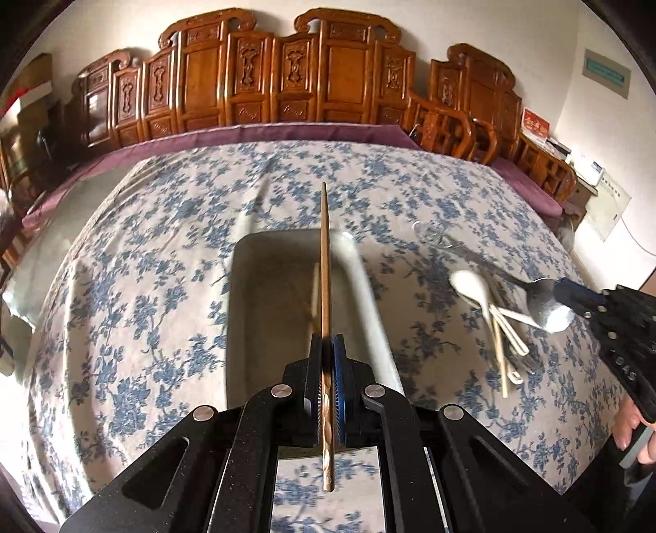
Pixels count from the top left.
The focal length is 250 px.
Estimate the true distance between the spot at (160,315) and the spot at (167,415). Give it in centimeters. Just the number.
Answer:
11.2
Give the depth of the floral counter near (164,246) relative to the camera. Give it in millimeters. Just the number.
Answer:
299
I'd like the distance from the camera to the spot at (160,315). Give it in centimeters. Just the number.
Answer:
23.4
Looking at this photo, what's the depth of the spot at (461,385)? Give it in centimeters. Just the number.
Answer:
21.5
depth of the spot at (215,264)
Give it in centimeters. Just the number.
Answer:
28.7
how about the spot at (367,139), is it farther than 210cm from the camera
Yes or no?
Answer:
No
